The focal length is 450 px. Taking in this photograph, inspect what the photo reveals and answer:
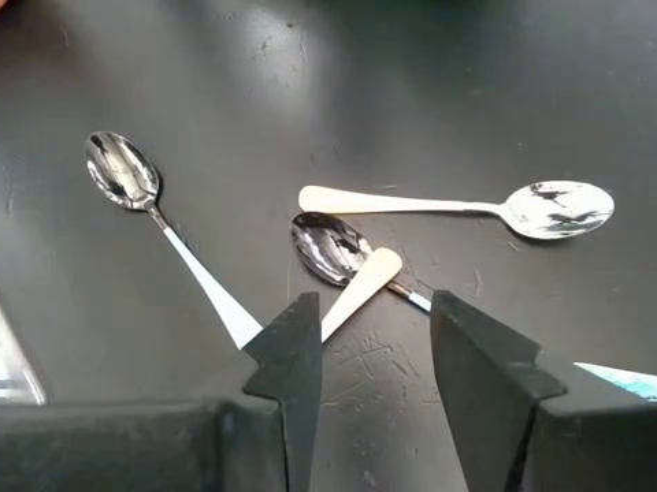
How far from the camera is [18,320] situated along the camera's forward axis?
0.262 m

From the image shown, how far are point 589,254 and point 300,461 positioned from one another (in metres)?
0.235

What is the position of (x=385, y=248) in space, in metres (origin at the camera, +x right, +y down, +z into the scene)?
(0.033, 0.001, 0.259)

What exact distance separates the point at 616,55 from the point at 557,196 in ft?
0.392

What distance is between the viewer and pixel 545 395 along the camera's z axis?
60 mm

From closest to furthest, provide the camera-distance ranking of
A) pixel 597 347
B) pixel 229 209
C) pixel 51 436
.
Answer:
pixel 51 436 < pixel 597 347 < pixel 229 209

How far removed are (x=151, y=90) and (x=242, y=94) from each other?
0.066 metres

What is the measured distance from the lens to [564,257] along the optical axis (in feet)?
0.824

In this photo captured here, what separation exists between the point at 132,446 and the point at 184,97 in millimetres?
304

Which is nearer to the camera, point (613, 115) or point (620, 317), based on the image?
point (620, 317)

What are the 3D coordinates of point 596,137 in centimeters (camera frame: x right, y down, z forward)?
(16.6, -6.8, 27.3)

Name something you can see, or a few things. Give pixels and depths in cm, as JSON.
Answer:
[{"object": "pale-handled spoon", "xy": [345, 267], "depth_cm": 24.9}, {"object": "silver spoon", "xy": [123, 167], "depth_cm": 28.0}]

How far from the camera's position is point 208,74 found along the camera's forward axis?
1.011ft

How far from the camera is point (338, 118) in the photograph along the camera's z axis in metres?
0.289

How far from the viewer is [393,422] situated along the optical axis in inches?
9.06

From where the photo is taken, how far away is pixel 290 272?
0.259 m

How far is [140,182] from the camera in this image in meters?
0.279

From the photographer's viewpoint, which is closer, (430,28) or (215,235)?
(215,235)
